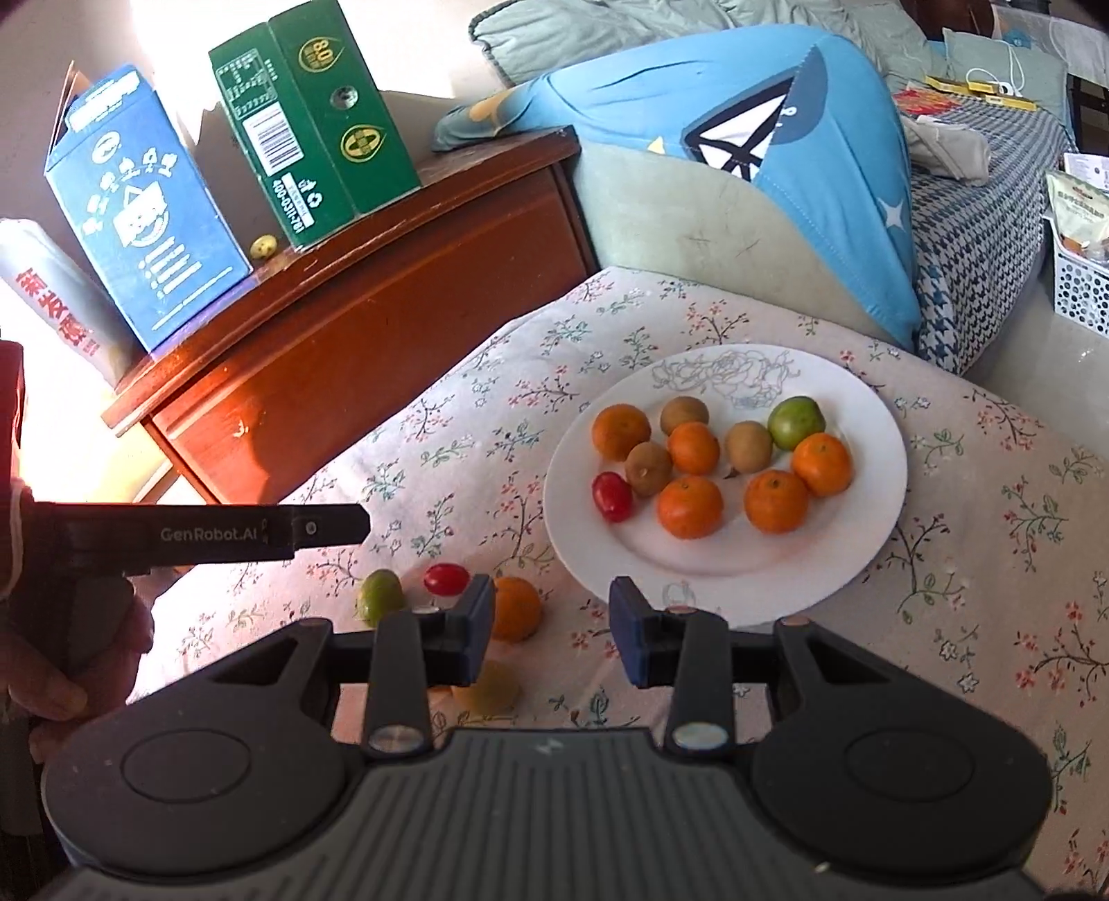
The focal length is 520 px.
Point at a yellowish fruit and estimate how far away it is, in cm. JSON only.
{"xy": [494, 685], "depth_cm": 21.5}
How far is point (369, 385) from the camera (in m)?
0.44
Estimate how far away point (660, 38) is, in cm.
60.2
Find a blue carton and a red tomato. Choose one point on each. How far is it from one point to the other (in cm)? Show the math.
Blue carton: at (145, 207), depth ≈ 32.1 cm
Red tomato: at (612, 496), depth ≈ 27.2 cm
Gap in the image plane ≈ 47.7 cm
Depth gap = 32.1 - 27.2 = 4.9 cm
Total distance = √(gap in the image plane² + depth gap²) = √(47.7² + 4.9²) = 48.0 cm
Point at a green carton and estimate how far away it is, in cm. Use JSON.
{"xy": [312, 125], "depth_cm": 29.7}
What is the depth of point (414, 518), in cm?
34.8
